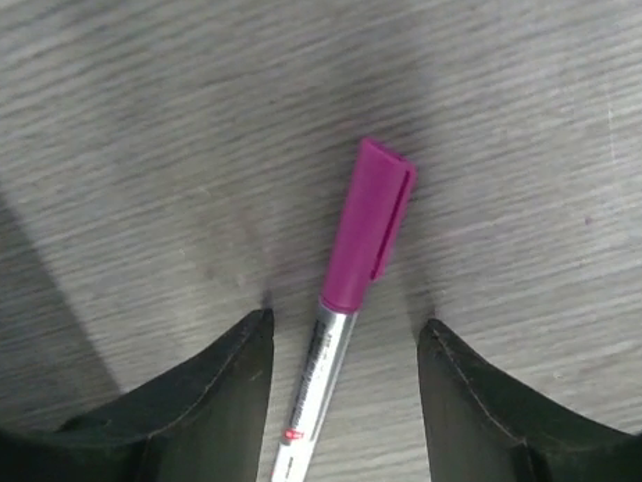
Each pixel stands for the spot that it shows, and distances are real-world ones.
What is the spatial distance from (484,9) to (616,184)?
0.171 feet

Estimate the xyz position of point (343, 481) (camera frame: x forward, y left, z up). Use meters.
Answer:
(0.176, -0.008, -0.079)

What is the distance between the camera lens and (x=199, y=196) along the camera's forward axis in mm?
140

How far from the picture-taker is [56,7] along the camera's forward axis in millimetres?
126

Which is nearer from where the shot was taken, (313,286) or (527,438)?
(527,438)

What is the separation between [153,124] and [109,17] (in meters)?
0.024

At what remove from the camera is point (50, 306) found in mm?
159

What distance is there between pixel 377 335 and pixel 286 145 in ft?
0.191

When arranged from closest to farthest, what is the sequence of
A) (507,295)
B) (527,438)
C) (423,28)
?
1. (527,438)
2. (423,28)
3. (507,295)

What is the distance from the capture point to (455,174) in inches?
5.15

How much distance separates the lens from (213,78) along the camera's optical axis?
128mm

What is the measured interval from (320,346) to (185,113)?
0.223 feet

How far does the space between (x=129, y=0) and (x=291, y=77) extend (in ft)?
0.126

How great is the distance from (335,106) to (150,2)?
46mm

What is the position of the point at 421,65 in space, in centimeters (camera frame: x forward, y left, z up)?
(12.2, -2.3, 3.9)

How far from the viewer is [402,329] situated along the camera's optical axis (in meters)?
0.150

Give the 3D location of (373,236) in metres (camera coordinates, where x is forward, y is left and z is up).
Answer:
(0.132, -0.013, 0.001)

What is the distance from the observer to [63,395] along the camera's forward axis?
0.565 ft

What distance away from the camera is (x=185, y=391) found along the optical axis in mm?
91

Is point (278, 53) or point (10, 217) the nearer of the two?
point (278, 53)

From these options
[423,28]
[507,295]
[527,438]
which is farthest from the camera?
[507,295]

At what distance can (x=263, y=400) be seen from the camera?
0.135 meters

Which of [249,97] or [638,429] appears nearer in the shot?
[249,97]
